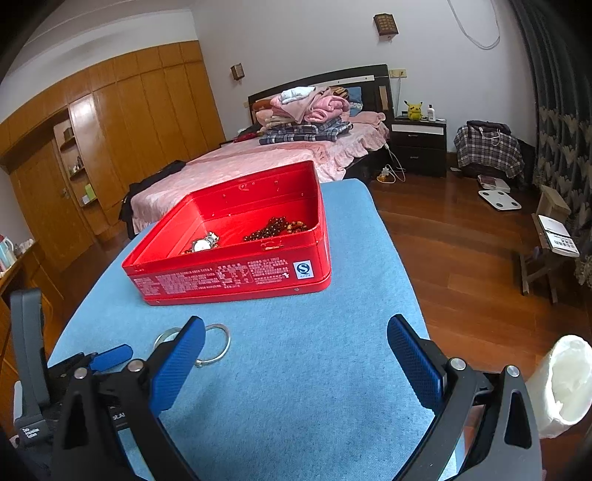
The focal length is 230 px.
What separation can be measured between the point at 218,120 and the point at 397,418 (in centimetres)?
407.9

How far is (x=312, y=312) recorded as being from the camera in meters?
0.195

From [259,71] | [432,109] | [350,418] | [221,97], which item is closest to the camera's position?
[350,418]

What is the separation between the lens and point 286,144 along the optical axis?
1.279 meters

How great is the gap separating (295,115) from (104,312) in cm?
132.4

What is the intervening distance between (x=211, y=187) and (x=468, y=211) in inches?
56.23

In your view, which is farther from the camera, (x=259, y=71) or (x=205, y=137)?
(x=205, y=137)

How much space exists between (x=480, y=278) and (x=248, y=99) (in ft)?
10.809

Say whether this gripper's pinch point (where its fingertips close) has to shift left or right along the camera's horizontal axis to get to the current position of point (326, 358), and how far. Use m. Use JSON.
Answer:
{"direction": "right", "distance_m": 0.022}

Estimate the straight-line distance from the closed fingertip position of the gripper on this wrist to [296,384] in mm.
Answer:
60

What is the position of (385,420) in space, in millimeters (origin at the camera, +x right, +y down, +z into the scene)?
(57, 106, 106)

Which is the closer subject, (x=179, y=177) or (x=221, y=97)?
(x=179, y=177)

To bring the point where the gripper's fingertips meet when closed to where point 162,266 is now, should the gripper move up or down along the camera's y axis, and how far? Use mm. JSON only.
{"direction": "up", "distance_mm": 22}

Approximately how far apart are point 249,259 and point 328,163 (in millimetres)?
1124

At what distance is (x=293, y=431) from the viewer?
0.115 m

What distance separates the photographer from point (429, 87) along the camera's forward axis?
138.3cm

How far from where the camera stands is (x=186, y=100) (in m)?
2.611

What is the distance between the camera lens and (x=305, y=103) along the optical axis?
1115 millimetres

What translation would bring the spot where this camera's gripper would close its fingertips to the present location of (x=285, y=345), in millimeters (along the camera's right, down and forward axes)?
(-10, 39, 45)

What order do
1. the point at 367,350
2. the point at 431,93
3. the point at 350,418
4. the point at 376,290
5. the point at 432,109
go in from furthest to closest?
1. the point at 431,93
2. the point at 432,109
3. the point at 376,290
4. the point at 367,350
5. the point at 350,418

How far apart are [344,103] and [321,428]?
1.546 m

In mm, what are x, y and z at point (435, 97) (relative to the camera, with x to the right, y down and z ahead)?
(1264, -1406, 1411)

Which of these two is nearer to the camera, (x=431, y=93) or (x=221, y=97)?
(x=431, y=93)

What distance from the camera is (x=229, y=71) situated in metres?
2.461

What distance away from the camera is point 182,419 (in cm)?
12.7

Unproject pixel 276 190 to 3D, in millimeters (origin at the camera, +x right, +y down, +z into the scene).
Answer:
(-34, -107, 385)

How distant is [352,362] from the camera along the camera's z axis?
0.148m
